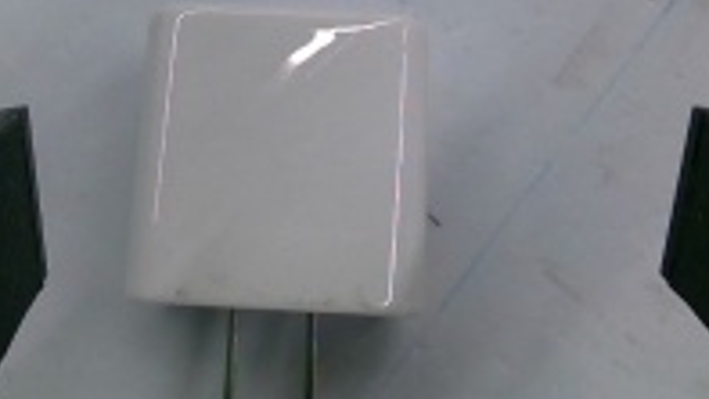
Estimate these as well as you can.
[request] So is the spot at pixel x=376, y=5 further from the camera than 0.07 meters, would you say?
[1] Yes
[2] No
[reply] 1
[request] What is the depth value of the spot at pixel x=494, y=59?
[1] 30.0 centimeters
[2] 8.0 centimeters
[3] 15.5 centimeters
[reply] 3
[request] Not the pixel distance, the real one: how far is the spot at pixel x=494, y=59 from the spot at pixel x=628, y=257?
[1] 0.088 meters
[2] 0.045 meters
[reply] 2
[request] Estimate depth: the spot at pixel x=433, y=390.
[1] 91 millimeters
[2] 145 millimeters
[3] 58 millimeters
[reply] 2
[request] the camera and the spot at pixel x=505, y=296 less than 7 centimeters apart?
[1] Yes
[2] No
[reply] 2
